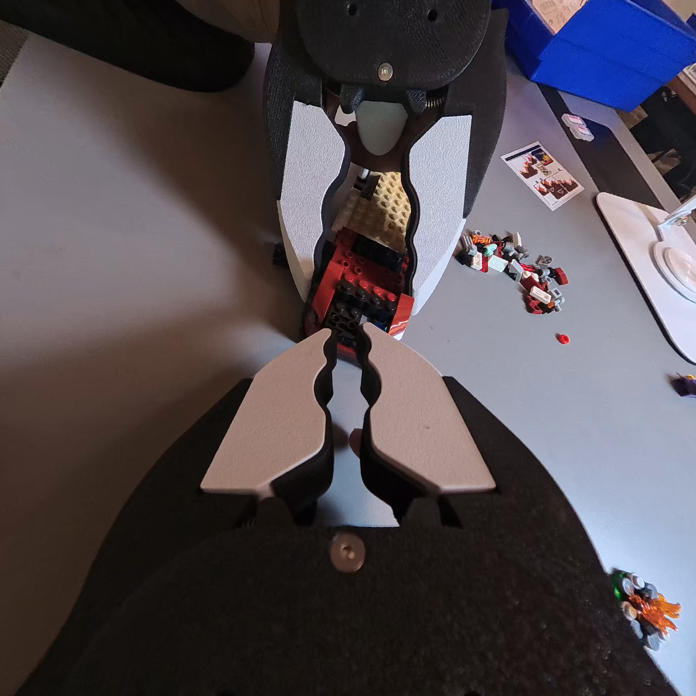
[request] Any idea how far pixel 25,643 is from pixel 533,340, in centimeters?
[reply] 29.8 centimeters.
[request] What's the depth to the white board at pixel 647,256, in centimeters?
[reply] 33.0 centimeters.
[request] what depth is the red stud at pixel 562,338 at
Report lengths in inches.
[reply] 9.1 inches.
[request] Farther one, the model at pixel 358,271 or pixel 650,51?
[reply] Pixel 650,51.
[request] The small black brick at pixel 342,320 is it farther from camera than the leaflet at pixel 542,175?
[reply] No.
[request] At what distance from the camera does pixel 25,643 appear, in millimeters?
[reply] 95 millimeters.
